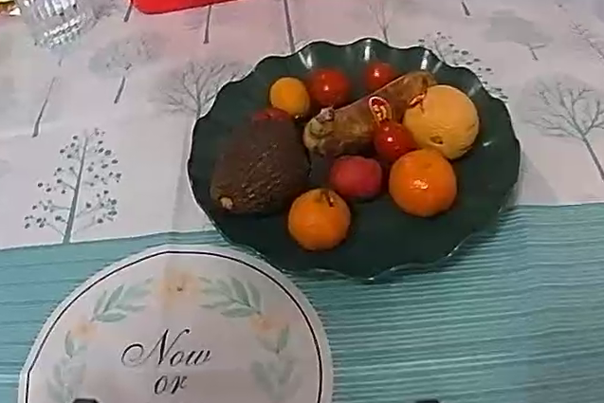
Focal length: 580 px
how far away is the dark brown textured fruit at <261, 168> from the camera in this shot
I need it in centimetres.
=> around 36.6 centimetres
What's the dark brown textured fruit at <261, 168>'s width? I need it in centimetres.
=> around 6.2 centimetres
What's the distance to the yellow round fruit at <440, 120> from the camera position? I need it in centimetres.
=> around 37.6 centimetres
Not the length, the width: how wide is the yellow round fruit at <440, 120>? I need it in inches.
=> around 1.9 inches
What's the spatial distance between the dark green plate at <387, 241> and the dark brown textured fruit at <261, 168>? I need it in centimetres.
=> around 9.4 centimetres
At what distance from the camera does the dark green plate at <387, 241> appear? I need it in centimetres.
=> around 37.1 centimetres
